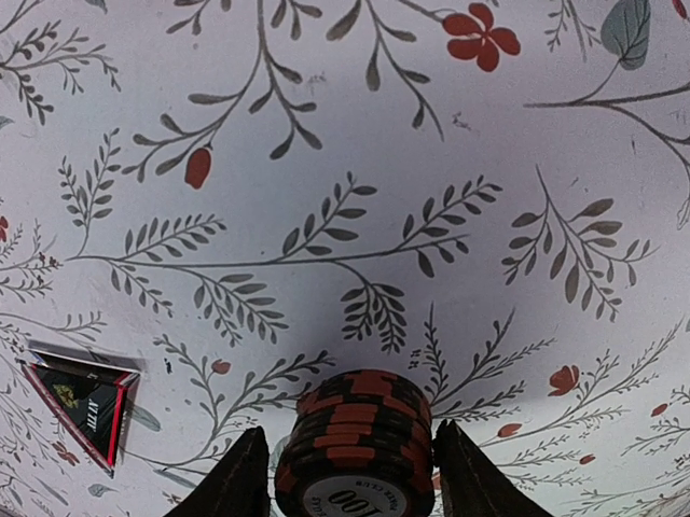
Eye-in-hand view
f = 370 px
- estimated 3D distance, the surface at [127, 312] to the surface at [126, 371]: 25 mm.
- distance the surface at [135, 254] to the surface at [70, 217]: 30 mm.
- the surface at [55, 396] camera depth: 112 mm.
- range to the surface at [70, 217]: 97 mm.
